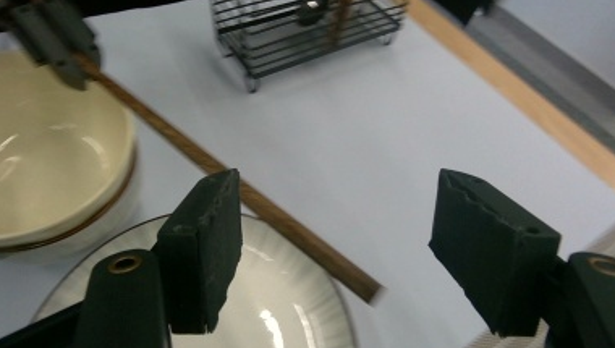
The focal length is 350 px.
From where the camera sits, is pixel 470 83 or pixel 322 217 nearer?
pixel 322 217

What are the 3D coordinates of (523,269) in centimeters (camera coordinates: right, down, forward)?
(4.3, 1.9, 6.9)

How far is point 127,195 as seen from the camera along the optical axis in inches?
8.59

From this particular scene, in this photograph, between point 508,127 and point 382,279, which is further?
point 508,127

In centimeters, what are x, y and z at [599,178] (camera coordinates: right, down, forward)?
(29.3, 0.5, 35.1)

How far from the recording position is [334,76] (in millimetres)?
391

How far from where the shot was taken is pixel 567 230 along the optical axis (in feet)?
1.02

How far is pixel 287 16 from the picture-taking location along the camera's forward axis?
0.44 meters

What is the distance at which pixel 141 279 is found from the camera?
0.198 feet

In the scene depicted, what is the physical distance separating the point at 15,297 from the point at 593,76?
1.89 meters

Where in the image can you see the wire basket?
(313, 20)

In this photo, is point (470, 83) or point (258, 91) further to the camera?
point (470, 83)

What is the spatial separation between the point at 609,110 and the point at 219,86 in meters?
1.71

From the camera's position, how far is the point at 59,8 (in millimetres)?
171

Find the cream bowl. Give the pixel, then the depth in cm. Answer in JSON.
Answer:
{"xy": [29, 161], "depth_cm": 23.8}

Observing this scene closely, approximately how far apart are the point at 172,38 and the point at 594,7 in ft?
5.46

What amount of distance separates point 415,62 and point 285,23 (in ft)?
0.54

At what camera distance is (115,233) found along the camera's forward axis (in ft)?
0.84

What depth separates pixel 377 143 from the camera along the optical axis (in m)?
0.34
